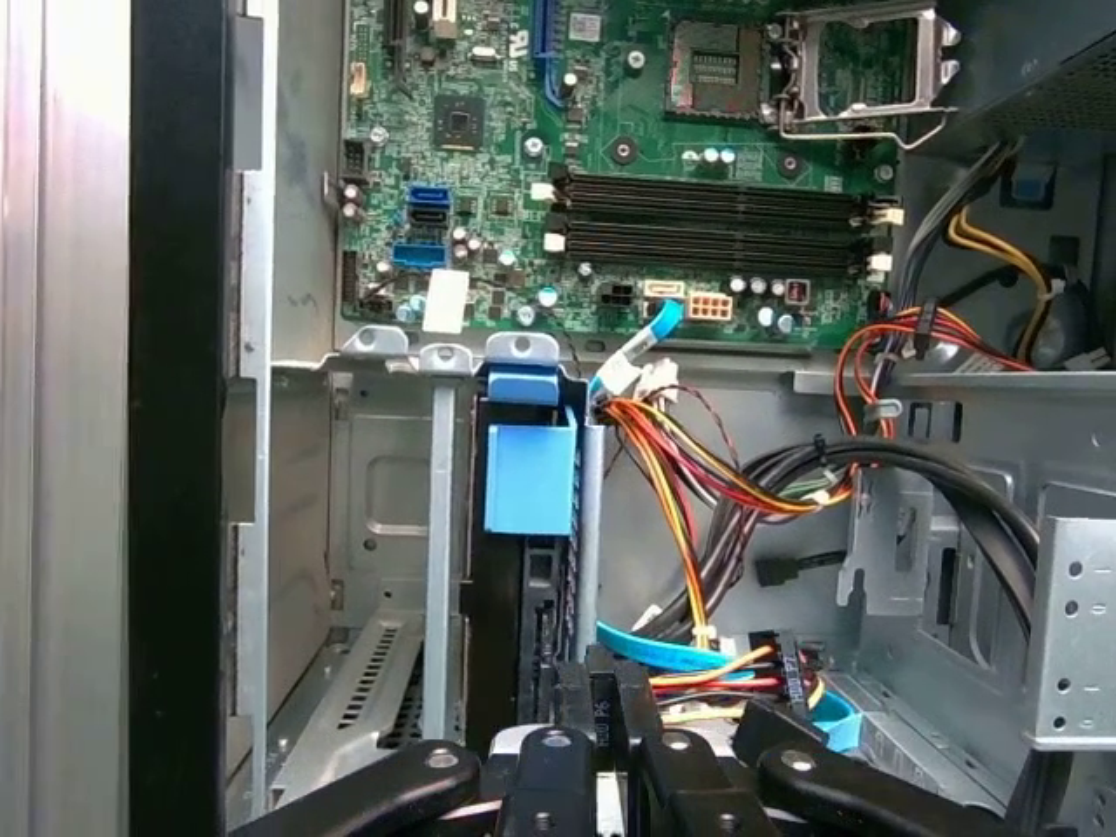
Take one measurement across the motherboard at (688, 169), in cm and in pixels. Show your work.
Physical span ≈ 24.5 cm
Edge pixels: (342, 152), (892, 180)
Span in pixels = √((892 - 342)² + (180 - 152)²) = 551 px
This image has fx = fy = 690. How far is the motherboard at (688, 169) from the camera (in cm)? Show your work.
Depth = focal length × physical span / span in pixels = 690 × 24.5 / 551 = 30.7 cm
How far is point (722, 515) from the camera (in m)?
0.28
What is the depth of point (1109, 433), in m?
0.20
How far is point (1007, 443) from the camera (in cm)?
24.0
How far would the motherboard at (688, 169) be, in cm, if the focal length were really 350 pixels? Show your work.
Depth = focal length × physical span / span in pixels = 350 × 24.5 / 551 = 15.6 cm
